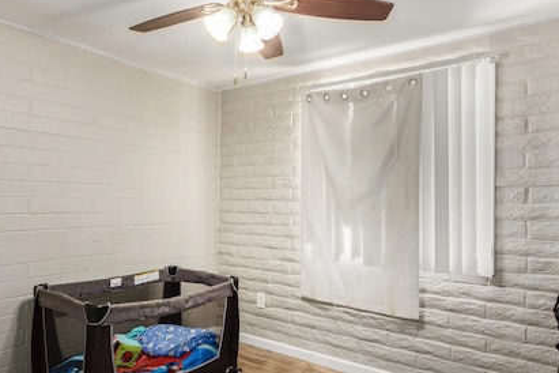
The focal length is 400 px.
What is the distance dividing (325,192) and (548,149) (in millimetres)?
1410

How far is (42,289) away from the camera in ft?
7.37

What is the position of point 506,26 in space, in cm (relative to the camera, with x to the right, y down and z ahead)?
(134, -94, 241)

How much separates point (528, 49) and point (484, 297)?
4.82ft

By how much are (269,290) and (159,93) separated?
74.2 inches

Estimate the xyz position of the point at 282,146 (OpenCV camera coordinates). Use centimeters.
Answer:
(2, -34, 335)

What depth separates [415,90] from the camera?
2.68 metres

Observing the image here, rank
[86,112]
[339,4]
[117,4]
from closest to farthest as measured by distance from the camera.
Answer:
[339,4]
[117,4]
[86,112]

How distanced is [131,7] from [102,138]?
1.01 meters

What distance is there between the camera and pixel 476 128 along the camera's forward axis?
2.47 m

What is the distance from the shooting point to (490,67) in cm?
244

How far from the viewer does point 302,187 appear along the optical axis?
10.4 feet

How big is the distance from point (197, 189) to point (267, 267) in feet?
3.06

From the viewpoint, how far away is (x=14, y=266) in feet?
7.57

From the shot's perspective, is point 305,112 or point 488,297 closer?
point 488,297

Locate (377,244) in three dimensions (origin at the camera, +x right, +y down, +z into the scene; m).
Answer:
(0.68, 0.41, 2.79)

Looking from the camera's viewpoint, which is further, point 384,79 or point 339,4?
point 384,79

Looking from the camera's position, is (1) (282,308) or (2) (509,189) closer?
(2) (509,189)

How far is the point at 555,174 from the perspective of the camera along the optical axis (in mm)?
2234

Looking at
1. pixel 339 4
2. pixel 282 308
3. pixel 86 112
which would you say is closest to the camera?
pixel 339 4

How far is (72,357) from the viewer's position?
2393 mm

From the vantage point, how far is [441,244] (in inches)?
101

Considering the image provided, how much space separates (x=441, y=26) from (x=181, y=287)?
2.56 meters
